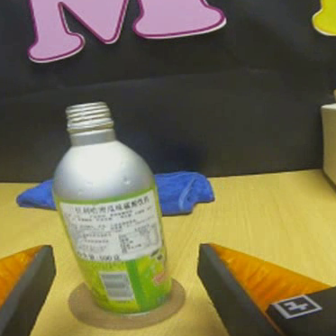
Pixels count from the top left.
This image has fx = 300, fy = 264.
**How far does the blue towel located at x=179, y=187 lie from the point of view of this shot?
(A) 96.1 centimeters
(B) 405.9 centimeters
(C) 46.8 centimeters
(D) 197.5 centimeters**
C

**Please tell me whether the round brown coaster located at x=167, y=308 or the silver bottle located at x=114, y=219 is farther from the camera.
(A) the round brown coaster
(B) the silver bottle**
A

**Is it the case that the point at x=321, y=11 lies farther from the camera than the point at x=308, y=151?
(A) Yes
(B) No**
B

